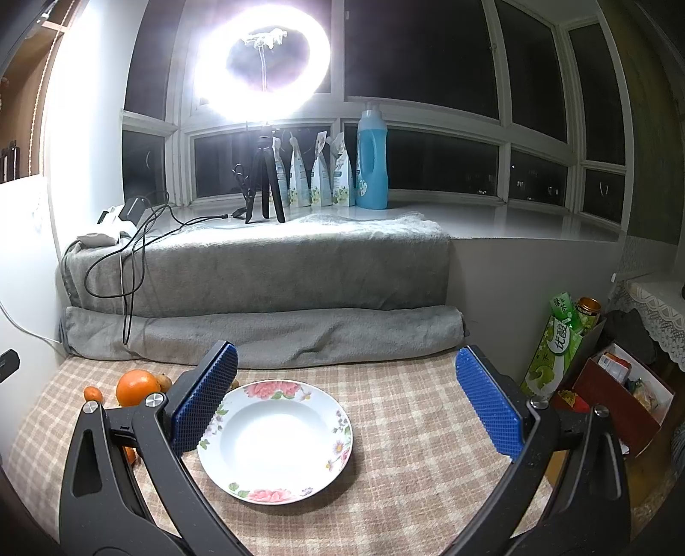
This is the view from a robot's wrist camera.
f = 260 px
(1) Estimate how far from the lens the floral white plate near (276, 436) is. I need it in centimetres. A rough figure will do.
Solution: 27 centimetres from the camera.
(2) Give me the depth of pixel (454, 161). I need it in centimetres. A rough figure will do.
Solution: The camera is 114 centimetres from pixel (454, 161).
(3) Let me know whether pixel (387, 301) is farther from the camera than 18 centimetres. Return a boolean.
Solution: true
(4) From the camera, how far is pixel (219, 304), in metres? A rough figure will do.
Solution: 0.40 metres.
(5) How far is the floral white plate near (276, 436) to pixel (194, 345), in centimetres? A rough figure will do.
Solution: Around 21 centimetres.
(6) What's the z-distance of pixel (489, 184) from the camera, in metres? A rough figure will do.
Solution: 1.19 metres from the camera.
